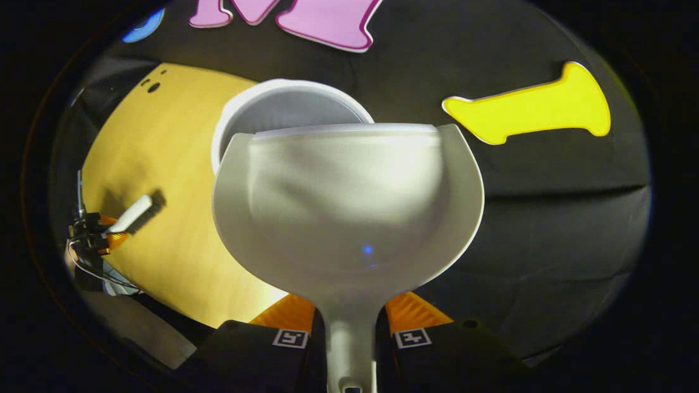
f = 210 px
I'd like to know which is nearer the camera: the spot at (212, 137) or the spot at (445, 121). spot at (445, 121)
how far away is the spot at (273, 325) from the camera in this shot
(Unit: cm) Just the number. 7.7
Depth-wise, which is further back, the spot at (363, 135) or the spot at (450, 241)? spot at (363, 135)
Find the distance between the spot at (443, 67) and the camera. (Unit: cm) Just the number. 19.9
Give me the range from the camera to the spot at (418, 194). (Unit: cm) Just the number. 16.7
